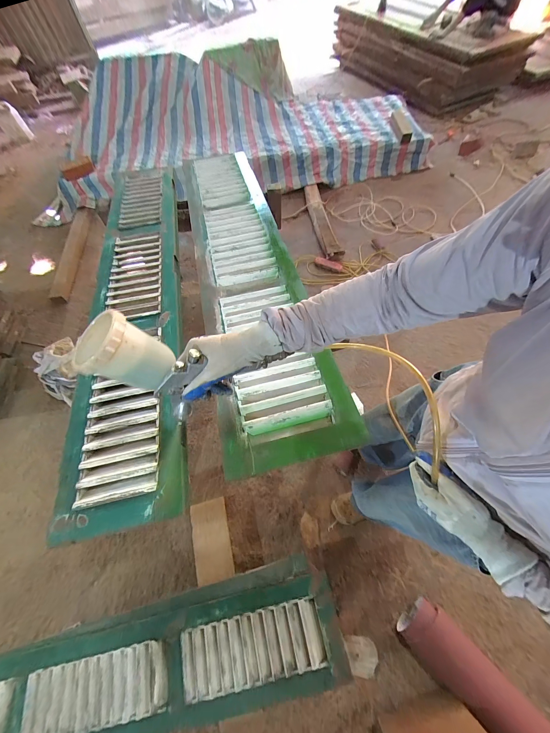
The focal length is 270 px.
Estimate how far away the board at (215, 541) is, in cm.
114.5
